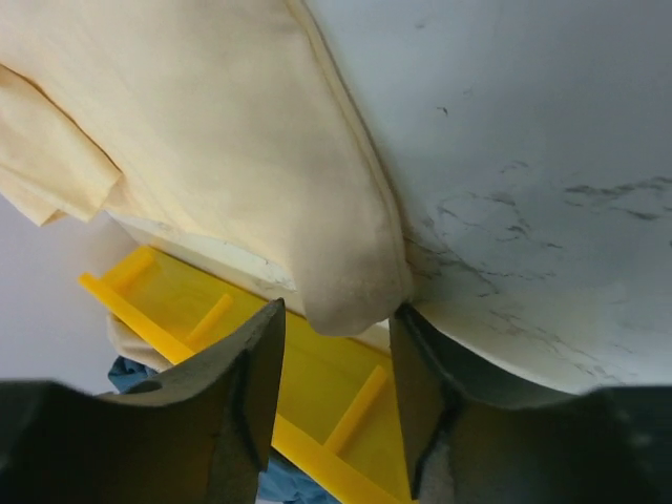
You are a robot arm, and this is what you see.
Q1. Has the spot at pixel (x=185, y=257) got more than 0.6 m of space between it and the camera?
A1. No

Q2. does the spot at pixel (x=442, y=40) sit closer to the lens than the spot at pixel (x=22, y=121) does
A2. Yes

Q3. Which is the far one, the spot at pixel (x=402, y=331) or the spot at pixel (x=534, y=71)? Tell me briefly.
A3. The spot at pixel (x=402, y=331) is the farther one.

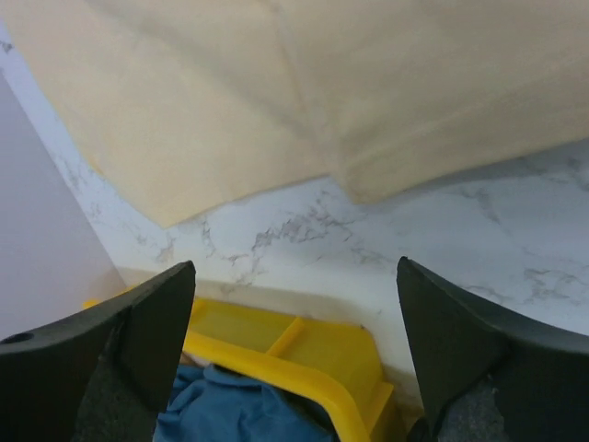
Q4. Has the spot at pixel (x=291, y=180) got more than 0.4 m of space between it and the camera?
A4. No

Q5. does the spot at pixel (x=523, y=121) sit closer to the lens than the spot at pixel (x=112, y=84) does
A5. Yes

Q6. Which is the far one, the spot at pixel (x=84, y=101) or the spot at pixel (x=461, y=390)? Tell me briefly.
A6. The spot at pixel (x=84, y=101) is the farther one.

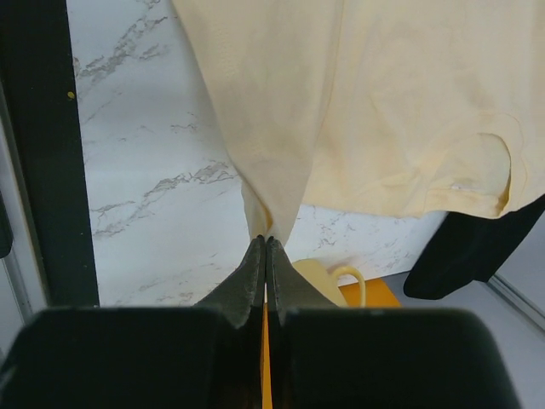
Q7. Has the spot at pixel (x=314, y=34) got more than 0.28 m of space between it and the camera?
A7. No

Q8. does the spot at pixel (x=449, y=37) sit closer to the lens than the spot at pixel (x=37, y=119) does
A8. No

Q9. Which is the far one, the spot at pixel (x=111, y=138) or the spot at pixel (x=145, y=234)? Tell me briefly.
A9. The spot at pixel (x=145, y=234) is the farther one.

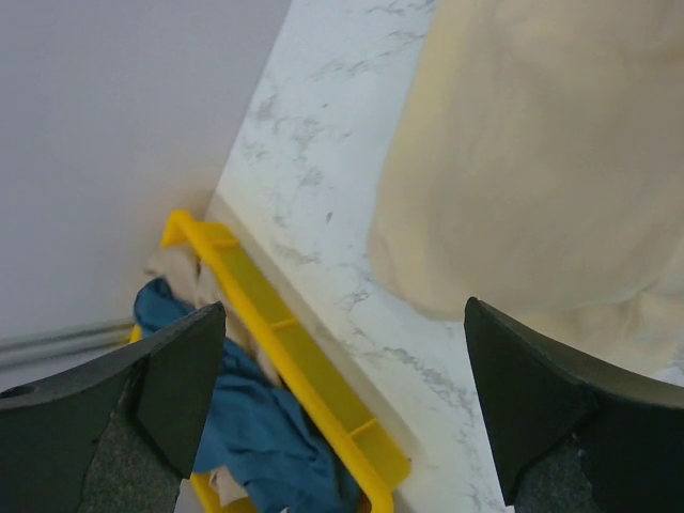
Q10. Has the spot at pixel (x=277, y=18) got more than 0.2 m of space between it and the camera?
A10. Yes

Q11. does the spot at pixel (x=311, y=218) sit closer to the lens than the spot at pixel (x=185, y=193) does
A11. Yes

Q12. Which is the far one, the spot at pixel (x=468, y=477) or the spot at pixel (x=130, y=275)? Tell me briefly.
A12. The spot at pixel (x=130, y=275) is the farther one.

